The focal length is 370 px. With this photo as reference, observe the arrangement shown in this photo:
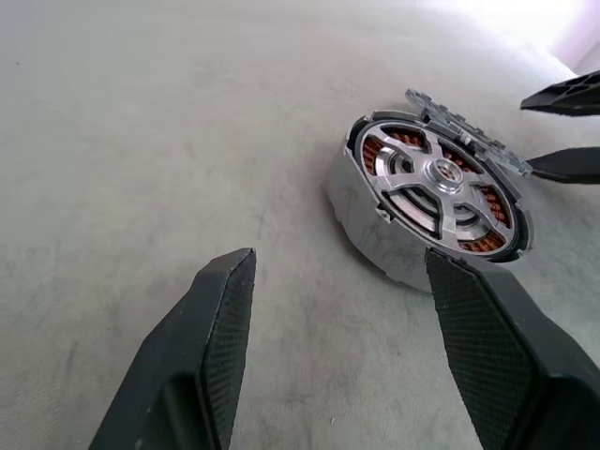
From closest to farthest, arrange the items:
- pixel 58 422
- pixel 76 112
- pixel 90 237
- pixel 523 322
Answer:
pixel 523 322 → pixel 58 422 → pixel 90 237 → pixel 76 112

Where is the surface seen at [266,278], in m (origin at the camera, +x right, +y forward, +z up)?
(-0.011, 0.133, -0.019)

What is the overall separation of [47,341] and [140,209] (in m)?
0.055

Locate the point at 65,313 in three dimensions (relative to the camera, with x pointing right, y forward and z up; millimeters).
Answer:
(-66, 104, -25)

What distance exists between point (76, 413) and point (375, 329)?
0.095 m

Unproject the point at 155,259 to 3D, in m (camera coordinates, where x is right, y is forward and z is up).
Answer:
(-0.049, 0.125, -0.011)

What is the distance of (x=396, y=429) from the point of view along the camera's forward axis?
4.46 inches

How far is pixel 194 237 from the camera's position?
136 mm

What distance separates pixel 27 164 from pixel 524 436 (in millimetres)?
167

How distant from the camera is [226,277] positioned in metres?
0.080

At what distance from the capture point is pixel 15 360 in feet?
0.304

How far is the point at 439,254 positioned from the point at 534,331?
0.129 feet

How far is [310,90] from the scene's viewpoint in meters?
0.235

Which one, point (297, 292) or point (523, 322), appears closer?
point (523, 322)

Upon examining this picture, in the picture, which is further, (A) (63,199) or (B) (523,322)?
(A) (63,199)

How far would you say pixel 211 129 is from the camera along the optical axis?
0.594 feet

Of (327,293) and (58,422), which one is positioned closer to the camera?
(58,422)

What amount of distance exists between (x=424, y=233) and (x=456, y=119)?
0.104 metres

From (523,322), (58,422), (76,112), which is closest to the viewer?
(523,322)

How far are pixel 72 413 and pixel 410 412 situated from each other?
0.097 m

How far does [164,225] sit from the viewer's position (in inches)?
5.36

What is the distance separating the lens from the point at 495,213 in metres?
0.166

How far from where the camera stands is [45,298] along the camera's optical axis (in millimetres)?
105
